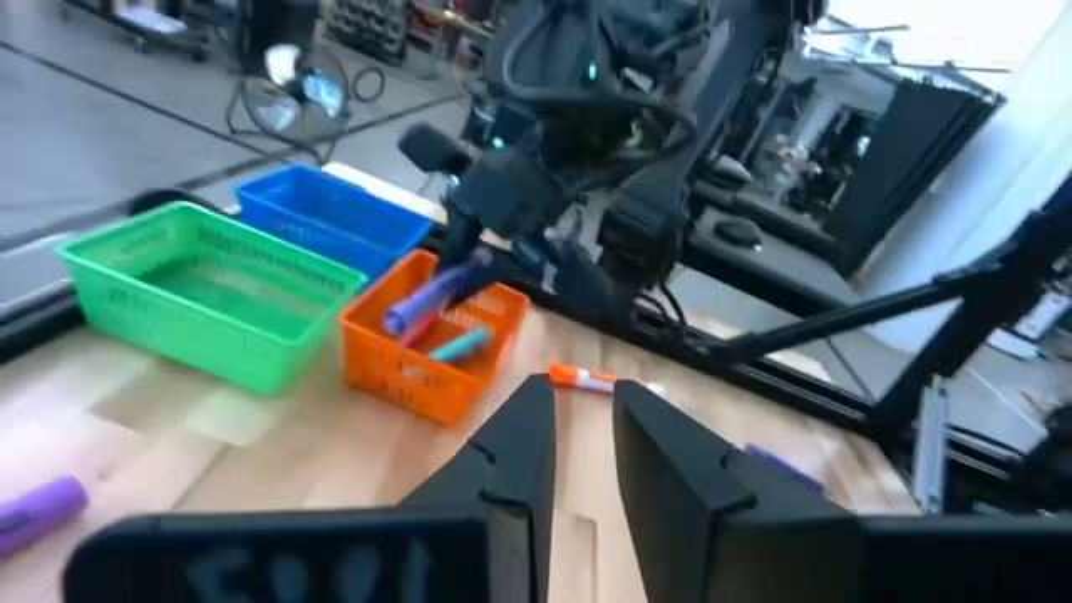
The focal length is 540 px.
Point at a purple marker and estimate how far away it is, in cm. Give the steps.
Location: (46, 508)
Endpoints: (28, 494), (47, 532)
Apparent size = sqrt((47 - 28)**2 + (532 - 494)**2) = 42 px
Physical size ~ 1.8 cm
Distance from the camera = focal length * physical size / apparent size = 540 * 1.8 / 42 = 23.1 cm
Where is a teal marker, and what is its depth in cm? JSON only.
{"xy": [463, 345], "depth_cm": 45.3}
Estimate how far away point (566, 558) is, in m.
0.333
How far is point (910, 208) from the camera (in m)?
3.487
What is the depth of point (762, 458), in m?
0.510
